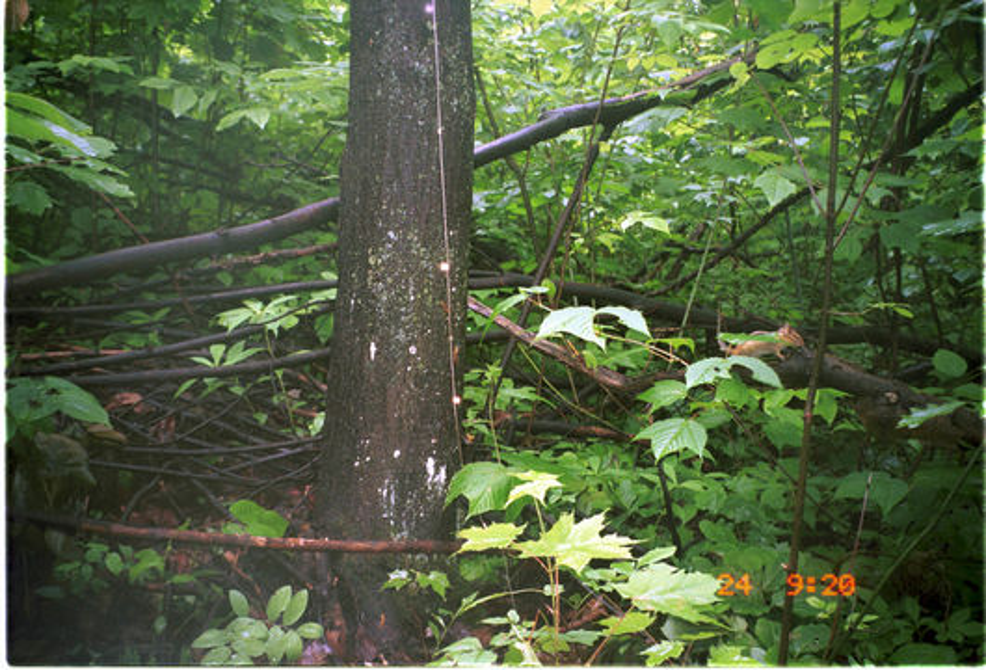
From where the picture was taken, the green leaf at (x=577, y=542) is about 84.5cm away.
By my estimate, the point at (x=434, y=162) is 115.2cm from the camera.
The Euclidean distance from the fallen branch at (x=239, y=536) to the green leaf at (x=577, y=542) measures 57.4cm.
The camera is separated from the fallen branch at (x=239, y=536) by 110.8cm.
